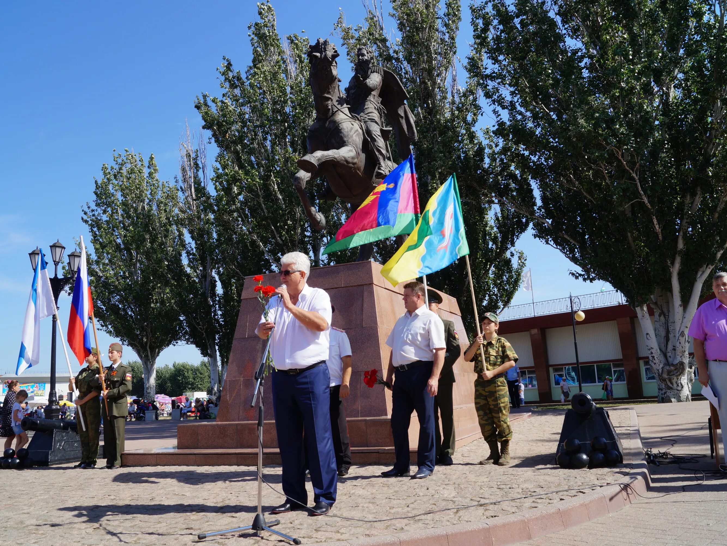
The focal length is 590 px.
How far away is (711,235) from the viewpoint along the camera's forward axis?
17416 millimetres

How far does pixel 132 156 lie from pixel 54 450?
25279 mm

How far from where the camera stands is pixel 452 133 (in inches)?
830

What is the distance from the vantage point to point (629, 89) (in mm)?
16901

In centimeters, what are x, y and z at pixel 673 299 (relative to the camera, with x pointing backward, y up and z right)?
(-1904, -85, 997)

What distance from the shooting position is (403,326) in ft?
18.3

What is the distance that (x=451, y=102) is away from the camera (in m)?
22.2

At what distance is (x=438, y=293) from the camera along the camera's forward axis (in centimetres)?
799

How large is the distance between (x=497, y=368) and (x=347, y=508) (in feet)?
8.03

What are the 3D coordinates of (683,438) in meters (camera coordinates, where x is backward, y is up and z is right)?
(-8.00, -2.24, 4.33)

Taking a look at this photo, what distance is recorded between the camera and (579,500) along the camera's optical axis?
13.1 feet

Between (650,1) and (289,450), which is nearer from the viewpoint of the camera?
(289,450)

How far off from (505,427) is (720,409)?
6.25 ft

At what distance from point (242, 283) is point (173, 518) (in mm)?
20120

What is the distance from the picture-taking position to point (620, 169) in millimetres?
17605

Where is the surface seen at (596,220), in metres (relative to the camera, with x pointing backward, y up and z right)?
(-19.37, 1.72, 7.64)

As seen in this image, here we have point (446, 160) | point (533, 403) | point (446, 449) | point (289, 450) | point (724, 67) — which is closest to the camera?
point (289, 450)

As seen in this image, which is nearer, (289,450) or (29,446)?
(289,450)

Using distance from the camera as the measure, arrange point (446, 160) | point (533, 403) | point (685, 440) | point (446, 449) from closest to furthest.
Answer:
point (446, 449) < point (685, 440) < point (446, 160) < point (533, 403)

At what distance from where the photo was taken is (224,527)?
379 cm

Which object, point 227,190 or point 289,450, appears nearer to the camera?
point 289,450

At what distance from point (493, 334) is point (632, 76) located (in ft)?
45.2

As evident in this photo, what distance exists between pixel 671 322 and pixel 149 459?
17605 millimetres
